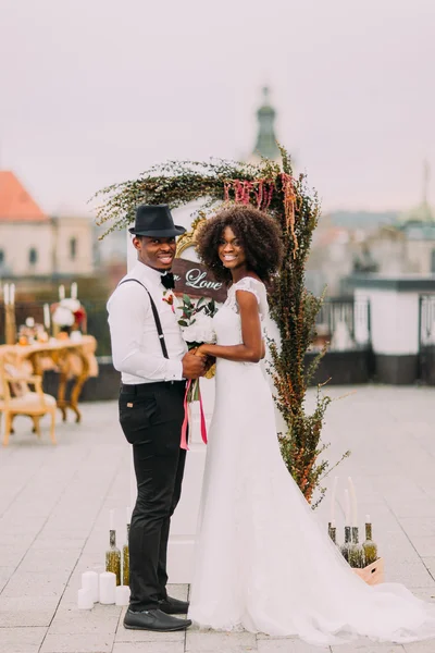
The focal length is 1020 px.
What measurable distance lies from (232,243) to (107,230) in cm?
87

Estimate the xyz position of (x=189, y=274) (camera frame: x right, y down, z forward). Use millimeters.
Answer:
(-145, -270, 5363)

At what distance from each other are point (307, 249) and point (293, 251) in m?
0.08

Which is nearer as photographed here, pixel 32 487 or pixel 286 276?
pixel 286 276

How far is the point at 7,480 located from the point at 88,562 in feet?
9.63

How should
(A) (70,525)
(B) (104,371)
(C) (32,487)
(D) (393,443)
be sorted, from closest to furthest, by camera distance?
(A) (70,525) < (C) (32,487) < (D) (393,443) < (B) (104,371)

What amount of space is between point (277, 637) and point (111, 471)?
4.88 metres

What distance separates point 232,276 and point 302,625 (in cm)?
163

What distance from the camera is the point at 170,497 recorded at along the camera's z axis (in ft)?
15.3

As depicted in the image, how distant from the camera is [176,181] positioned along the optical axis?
17.4ft

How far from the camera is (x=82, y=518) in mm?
7309

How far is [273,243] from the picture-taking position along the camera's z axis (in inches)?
186

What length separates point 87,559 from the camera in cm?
612

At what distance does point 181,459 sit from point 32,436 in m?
6.68

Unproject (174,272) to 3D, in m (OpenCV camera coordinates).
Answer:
(-0.23, -0.28, 5.37)

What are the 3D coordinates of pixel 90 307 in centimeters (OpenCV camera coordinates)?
(-197, -30, 1591)

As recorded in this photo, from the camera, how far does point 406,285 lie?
16109 millimetres

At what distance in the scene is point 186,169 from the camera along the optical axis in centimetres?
536

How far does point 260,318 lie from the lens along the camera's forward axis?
4.72 metres

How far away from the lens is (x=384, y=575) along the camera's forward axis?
558 cm

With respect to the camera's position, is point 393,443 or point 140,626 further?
point 393,443

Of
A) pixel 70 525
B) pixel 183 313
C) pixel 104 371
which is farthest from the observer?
pixel 104 371

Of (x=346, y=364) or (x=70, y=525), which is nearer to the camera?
(x=70, y=525)
